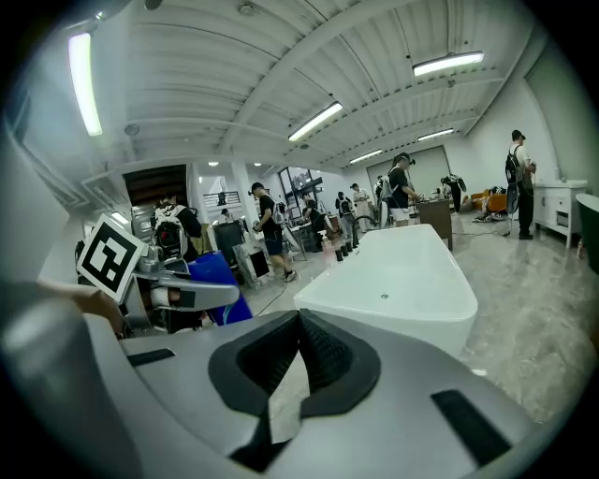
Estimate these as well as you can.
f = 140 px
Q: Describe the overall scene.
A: A fisheye view shows a bright indoor workspace with a ribbed ceiling, strip lights and a glossy, marbled floor. Several people, some wearing caps and backpacks, stand around the room near tables and furniture. A gripper with dark pads fills the foreground.
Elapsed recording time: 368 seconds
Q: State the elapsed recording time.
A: 368 seconds.
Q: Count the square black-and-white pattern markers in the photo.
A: Just one.
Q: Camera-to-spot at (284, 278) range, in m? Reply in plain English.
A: Its depth is about 2.48 meters.
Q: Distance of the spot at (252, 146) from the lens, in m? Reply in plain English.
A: Around 2.80 meters.
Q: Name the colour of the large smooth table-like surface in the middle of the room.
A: It is white.
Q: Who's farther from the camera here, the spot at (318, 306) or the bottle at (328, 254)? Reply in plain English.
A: The bottle at (328, 254) is the farther one.
